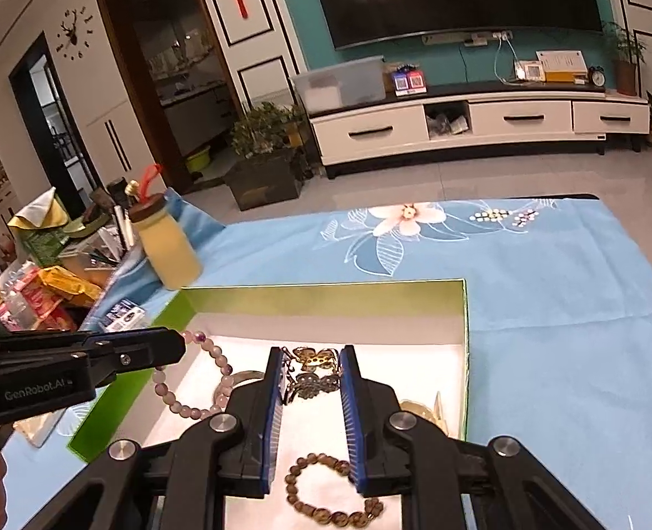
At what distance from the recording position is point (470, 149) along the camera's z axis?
1662 mm

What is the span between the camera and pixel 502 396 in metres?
0.223

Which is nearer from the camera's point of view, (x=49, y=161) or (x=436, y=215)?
(x=436, y=215)

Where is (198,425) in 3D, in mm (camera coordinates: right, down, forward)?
(-32, 40, 75)

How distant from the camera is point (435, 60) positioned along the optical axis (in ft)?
5.413

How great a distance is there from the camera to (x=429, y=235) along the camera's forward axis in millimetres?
428

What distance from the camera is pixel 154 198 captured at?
0.443m

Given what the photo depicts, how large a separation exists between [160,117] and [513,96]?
2.546 meters

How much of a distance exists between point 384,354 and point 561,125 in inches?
72.03

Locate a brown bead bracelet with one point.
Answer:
[331, 498]

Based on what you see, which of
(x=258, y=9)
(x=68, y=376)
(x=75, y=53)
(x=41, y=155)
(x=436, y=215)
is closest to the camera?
(x=68, y=376)

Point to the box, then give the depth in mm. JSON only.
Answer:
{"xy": [461, 292], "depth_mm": 239}

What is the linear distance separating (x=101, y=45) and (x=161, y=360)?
9.683 feet

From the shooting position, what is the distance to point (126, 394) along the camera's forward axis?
0.827 feet

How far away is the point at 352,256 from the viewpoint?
0.436 meters

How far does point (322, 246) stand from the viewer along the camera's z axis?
0.474m

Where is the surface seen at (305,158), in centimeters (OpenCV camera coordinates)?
(-11.9, -63.6, 197.7)

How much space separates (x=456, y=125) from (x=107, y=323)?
1.786 metres

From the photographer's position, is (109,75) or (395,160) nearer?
(395,160)
